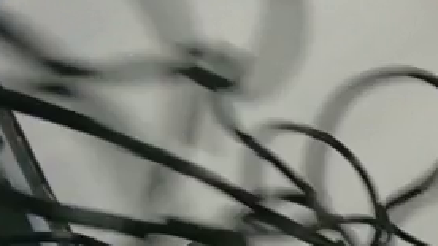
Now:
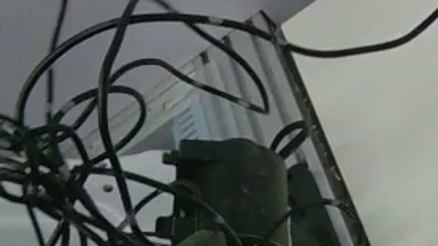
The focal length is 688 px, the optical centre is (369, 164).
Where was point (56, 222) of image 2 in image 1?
out of view
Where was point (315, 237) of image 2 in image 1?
out of view
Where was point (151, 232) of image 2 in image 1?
out of view
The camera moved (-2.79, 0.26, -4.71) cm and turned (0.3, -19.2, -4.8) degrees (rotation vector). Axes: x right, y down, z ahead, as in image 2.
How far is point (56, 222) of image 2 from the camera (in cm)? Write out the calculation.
Match in image 1: out of view, so can't triangulate
Estimated depth ≈ 37.8 cm
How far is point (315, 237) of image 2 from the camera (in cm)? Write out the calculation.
Match in image 1: out of view, so can't triangulate
Estimated depth ≈ 50.7 cm
